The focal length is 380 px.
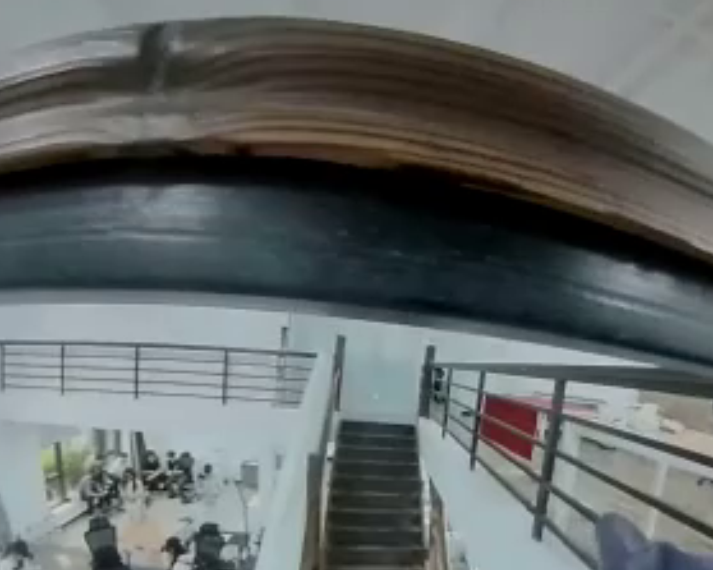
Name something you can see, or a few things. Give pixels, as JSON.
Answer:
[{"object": "handrail", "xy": [315, 123]}]

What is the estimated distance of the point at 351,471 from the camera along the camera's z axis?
5099mm

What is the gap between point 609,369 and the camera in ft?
3.865

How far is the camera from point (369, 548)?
398.0 cm

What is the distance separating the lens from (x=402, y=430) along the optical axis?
19.221 ft

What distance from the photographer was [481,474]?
278.6 cm

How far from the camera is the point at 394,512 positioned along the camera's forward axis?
4.446 metres

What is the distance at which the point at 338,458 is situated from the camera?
5316 millimetres
